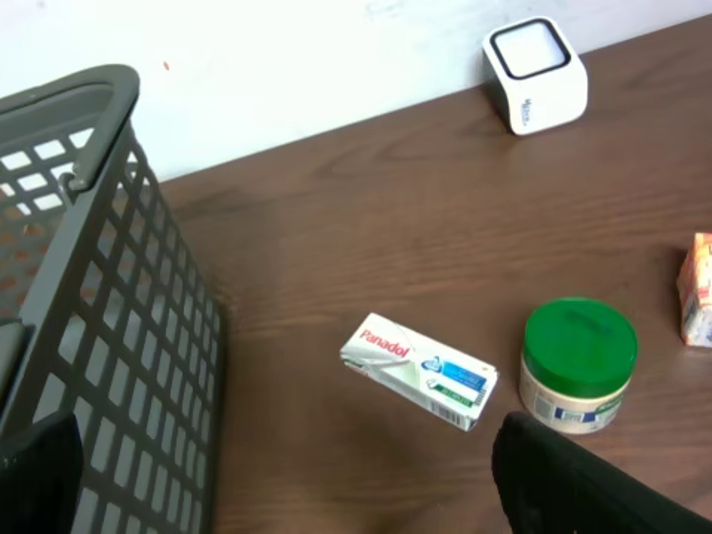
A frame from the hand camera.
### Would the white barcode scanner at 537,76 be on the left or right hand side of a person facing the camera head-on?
Left.

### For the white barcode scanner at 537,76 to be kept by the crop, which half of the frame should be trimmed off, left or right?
Left.

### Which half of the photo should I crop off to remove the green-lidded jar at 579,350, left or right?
Right.

